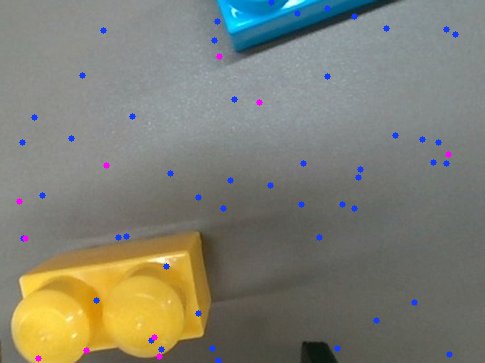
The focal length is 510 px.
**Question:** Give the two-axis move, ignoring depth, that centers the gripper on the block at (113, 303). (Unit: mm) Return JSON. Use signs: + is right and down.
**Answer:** {"right_mm": -12, "down_mm": -18}

